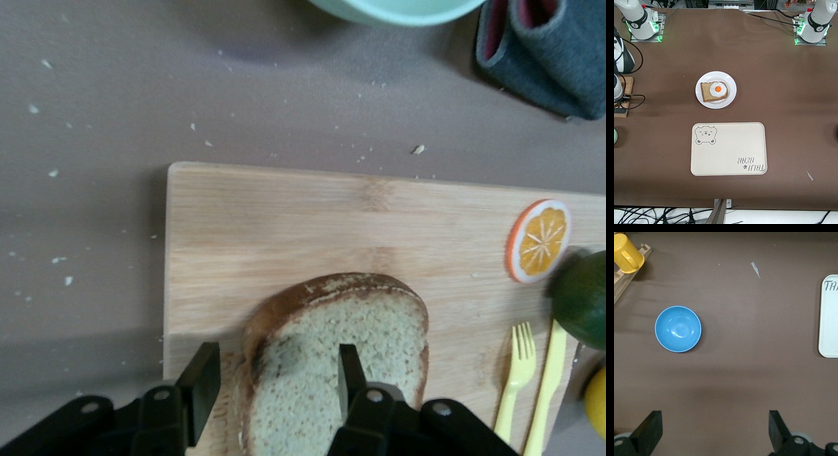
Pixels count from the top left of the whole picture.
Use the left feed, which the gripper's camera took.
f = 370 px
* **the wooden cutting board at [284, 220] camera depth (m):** 0.17
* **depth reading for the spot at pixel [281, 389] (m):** 0.17
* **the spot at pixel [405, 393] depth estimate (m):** 0.21
